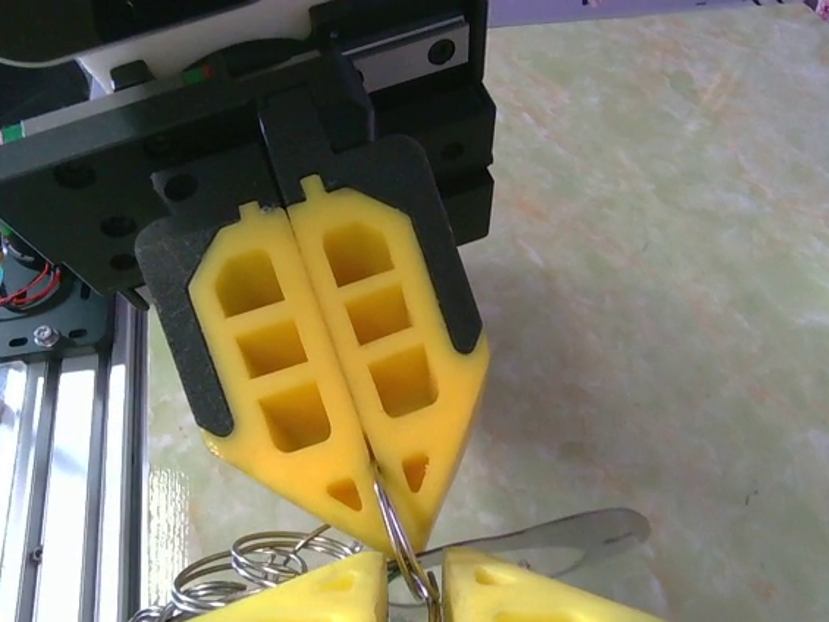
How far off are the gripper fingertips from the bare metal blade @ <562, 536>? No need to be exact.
10 inches
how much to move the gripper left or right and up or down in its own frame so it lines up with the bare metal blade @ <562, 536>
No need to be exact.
right by 3 inches, down by 6 inches
